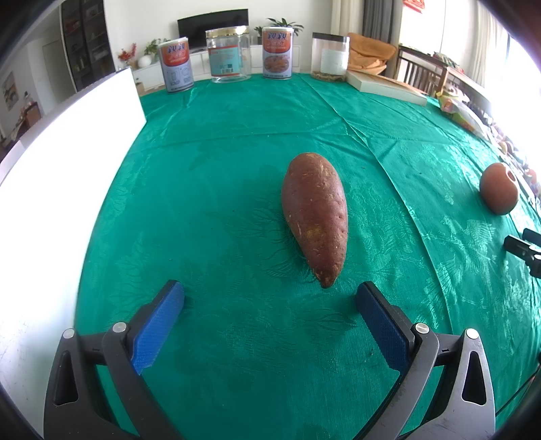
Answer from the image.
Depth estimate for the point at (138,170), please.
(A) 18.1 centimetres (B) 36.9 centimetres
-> A
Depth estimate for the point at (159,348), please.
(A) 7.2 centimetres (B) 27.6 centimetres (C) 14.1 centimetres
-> A
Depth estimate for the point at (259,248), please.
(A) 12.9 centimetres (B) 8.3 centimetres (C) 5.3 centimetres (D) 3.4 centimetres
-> A
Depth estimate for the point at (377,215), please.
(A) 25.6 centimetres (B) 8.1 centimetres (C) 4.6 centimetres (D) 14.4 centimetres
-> D
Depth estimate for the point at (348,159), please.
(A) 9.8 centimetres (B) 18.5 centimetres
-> B
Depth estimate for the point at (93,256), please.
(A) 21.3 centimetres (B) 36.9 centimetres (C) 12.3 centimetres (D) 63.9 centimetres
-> C
